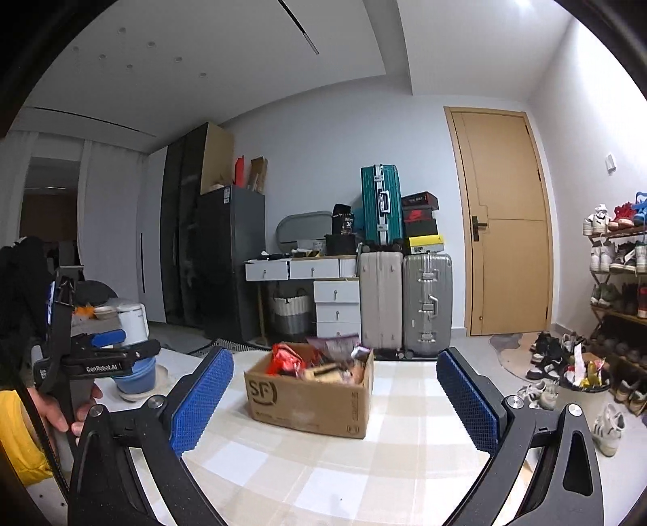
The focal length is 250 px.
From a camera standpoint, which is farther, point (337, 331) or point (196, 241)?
point (196, 241)

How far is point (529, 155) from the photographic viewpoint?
178.9 centimetres

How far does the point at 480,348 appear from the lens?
1.830 metres

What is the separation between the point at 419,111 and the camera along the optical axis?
6.879ft

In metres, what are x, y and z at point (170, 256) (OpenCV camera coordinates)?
(-2.153, -0.324, 2.704)

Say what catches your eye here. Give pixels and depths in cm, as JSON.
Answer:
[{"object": "cardboard box", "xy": [309, 394], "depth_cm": 37.0}, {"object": "checked tablecloth", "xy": [408, 445], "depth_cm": 33.3}]

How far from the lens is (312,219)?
2438mm

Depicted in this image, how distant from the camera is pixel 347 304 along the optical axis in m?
1.976

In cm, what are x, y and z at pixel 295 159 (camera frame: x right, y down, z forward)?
(-45.3, -137.5, 253.9)

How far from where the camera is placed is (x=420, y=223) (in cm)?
187.3

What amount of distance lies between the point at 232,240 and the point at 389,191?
1516 mm

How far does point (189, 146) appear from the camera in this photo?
98.38 inches

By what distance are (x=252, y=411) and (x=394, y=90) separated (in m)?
3.075

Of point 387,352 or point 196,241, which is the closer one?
point 387,352

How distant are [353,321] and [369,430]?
159.6 cm

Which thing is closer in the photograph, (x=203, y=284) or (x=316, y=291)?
(x=316, y=291)

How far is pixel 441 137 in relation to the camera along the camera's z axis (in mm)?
2071

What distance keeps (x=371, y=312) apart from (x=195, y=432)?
74.31 inches
